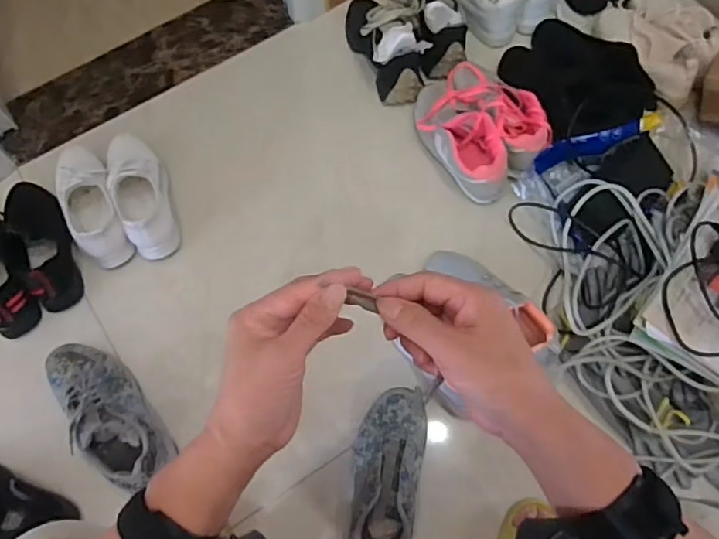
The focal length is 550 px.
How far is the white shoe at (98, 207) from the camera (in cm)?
95.6
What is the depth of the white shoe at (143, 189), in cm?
95.6
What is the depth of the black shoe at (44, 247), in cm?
94.1
